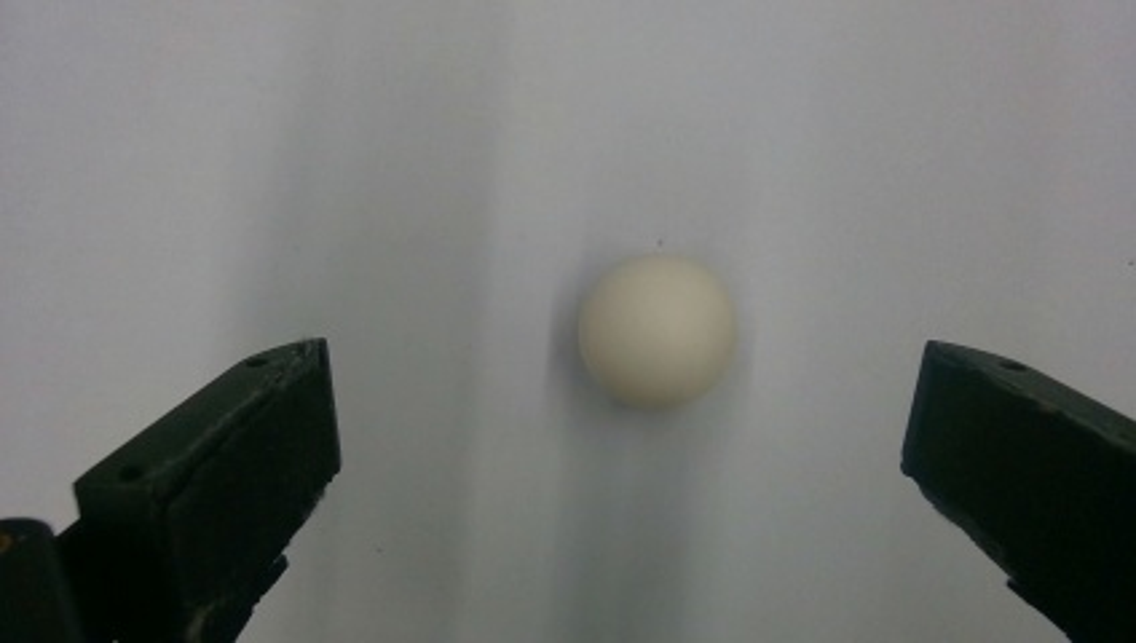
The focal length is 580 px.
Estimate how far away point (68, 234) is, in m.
0.20
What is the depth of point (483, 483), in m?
0.18
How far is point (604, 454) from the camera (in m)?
0.18
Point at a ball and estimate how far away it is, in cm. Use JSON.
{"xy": [657, 330], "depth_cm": 13.6}
